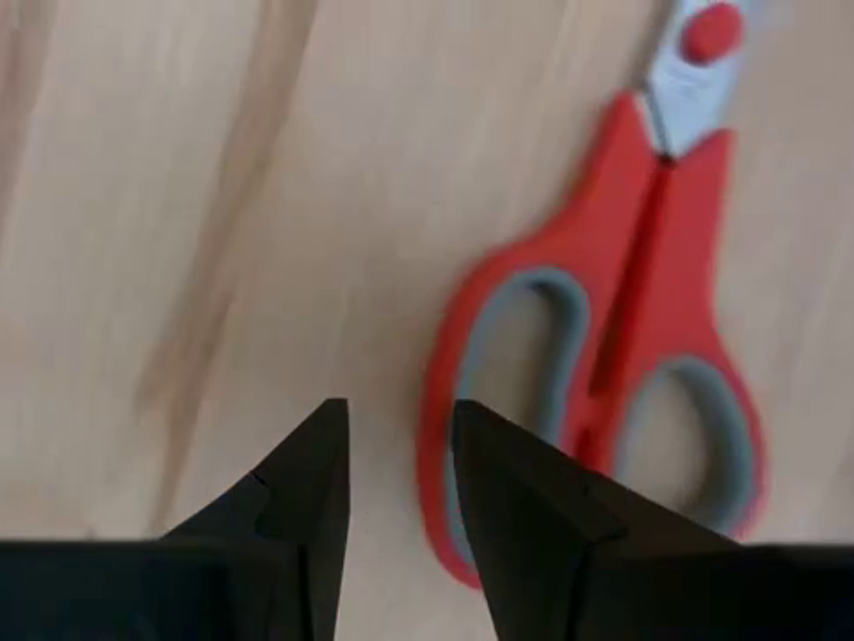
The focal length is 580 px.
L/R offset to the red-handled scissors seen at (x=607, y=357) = Right 0.04 m.
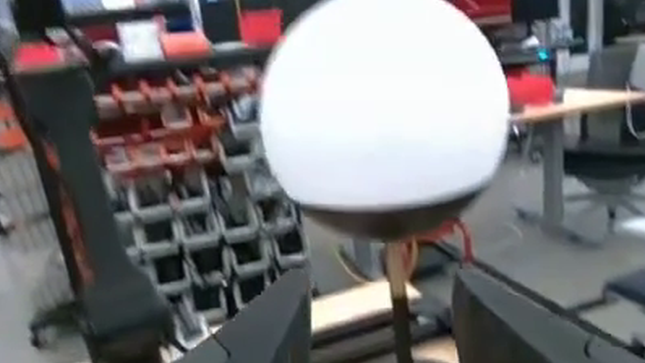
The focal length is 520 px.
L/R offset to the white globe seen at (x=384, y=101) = Right 0.03 m.
